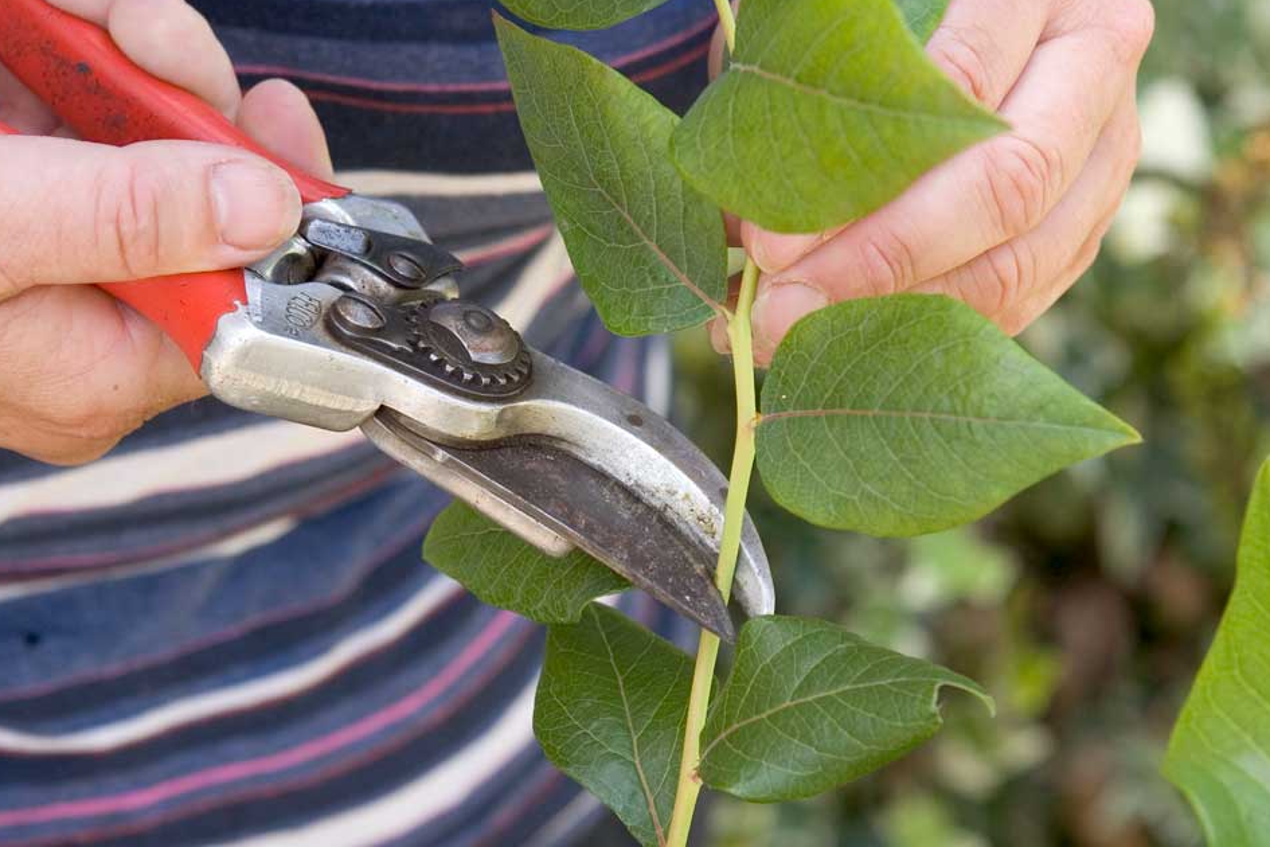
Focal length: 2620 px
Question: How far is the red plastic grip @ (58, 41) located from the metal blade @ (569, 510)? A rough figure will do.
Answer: Somewhere around 14 cm.

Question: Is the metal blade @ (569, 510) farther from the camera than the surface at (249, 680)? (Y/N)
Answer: N

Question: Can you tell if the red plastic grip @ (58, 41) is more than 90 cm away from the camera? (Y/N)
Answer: N

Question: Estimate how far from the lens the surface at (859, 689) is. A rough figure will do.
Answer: 38 cm or so.

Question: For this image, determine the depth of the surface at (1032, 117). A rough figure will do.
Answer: The depth is 46 cm.

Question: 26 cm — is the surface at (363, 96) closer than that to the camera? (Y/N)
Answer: N

